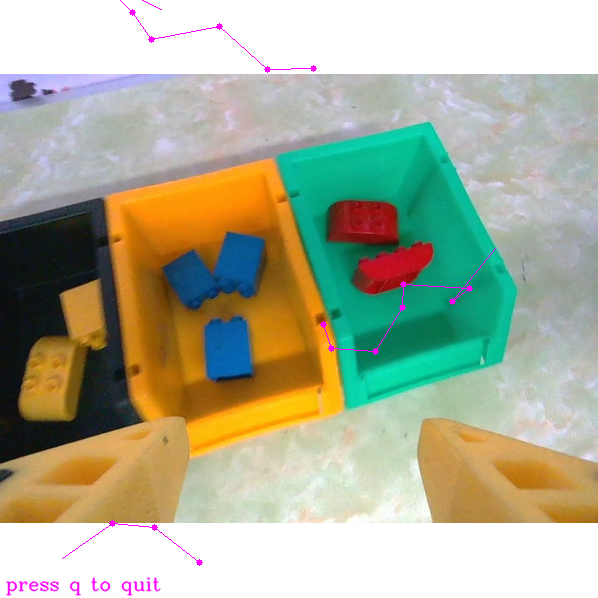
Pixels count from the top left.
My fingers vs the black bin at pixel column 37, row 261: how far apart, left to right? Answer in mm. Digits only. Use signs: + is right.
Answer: -206
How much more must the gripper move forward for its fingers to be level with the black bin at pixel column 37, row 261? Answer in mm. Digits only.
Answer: 186
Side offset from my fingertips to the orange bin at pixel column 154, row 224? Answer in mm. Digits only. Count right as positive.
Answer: -114
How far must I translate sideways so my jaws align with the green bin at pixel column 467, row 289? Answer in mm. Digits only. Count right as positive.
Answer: 119
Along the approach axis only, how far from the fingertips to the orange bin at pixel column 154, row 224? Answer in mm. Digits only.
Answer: 197
